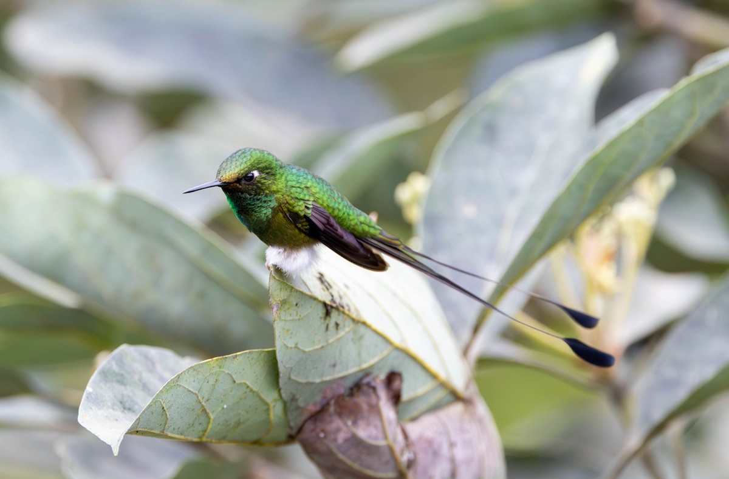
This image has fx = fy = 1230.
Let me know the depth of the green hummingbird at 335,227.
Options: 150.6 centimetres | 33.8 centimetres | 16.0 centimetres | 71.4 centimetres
33.8 centimetres
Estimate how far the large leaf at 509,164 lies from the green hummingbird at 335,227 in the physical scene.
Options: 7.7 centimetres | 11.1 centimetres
7.7 centimetres
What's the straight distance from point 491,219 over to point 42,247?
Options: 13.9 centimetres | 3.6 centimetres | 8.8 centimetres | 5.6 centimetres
13.9 centimetres
